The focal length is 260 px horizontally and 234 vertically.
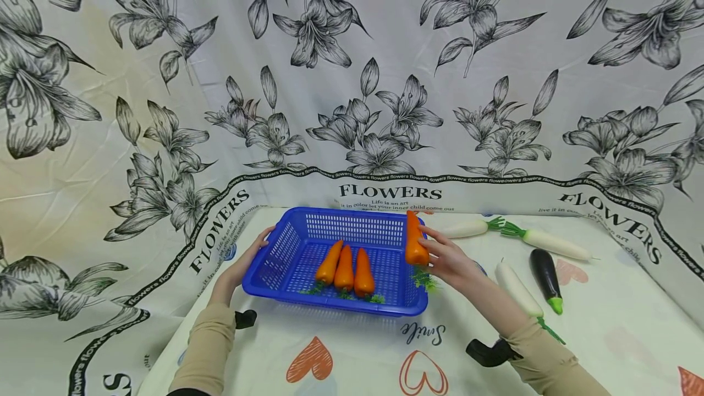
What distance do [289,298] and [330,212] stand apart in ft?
0.842

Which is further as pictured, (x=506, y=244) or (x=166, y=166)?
(x=506, y=244)

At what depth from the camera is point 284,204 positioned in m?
0.828

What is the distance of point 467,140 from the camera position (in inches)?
24.16

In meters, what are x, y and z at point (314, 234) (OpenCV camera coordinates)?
(-0.120, 0.109, 0.694)

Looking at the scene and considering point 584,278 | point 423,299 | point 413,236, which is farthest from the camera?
point 584,278

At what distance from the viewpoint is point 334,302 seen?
1.478 feet

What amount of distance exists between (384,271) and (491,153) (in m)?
0.413

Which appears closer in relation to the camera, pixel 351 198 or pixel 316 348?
pixel 316 348

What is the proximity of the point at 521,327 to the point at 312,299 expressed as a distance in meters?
0.316

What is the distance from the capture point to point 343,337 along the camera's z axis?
492mm

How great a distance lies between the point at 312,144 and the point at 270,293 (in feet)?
1.343

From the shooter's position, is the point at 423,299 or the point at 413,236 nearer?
the point at 423,299

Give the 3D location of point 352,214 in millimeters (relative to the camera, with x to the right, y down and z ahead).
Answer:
(-18, 46, 650)

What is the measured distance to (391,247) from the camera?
67.4cm

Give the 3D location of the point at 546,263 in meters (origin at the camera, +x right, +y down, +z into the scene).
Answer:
(0.423, 0.164, 0.582)

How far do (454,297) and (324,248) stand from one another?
0.337 metres

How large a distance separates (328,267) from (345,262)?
43mm

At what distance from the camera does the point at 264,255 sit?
542 millimetres

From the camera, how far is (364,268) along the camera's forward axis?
58.2 centimetres

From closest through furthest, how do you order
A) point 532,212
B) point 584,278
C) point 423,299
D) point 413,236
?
1. point 423,299
2. point 413,236
3. point 584,278
4. point 532,212

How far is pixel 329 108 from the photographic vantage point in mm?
600

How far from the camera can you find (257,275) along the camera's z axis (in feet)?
1.674
